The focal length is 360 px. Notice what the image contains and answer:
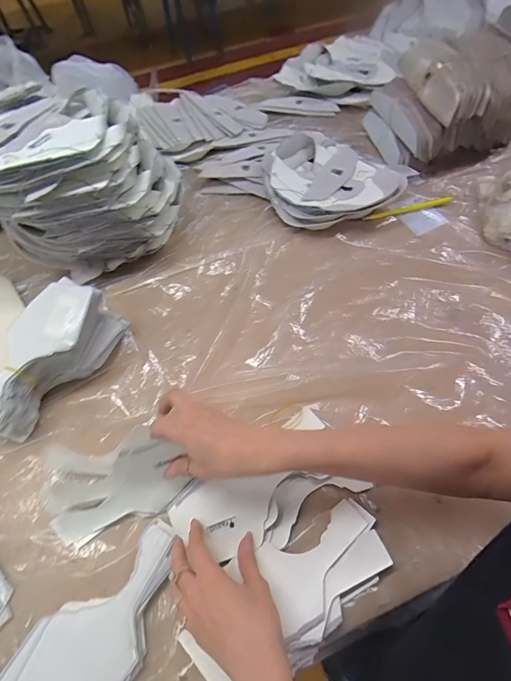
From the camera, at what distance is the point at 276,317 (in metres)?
0.548

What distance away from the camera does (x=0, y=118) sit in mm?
507

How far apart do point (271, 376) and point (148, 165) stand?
371 millimetres

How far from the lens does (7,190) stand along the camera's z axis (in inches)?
18.16

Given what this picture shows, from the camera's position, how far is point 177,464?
39.8 cm

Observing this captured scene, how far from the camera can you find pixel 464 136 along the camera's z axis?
668 mm

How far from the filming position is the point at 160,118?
81.4 cm

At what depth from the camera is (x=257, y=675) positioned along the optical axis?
11.20 inches

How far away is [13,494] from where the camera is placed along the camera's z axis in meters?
0.444

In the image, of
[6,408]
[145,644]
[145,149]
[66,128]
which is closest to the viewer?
[145,644]

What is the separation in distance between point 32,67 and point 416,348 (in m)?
1.260

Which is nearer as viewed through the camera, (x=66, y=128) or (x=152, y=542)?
(x=152, y=542)

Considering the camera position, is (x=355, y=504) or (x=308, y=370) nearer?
(x=355, y=504)

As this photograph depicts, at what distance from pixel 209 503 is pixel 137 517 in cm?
9.0

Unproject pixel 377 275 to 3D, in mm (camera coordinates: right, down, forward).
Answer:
(192, -103, 567)

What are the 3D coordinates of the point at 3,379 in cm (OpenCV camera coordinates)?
(-30.5, 4.8, 43.6)

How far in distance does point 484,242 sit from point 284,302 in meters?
0.348

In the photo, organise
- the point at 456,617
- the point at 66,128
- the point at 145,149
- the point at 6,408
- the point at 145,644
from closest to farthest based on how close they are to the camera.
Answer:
the point at 456,617 → the point at 145,644 → the point at 6,408 → the point at 66,128 → the point at 145,149

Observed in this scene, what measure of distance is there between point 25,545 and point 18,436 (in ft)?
0.439

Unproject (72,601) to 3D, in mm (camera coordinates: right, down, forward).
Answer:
(-195, 278, 383)

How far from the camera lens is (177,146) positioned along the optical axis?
767 mm

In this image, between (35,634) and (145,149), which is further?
(145,149)

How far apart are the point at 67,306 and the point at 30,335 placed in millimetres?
57
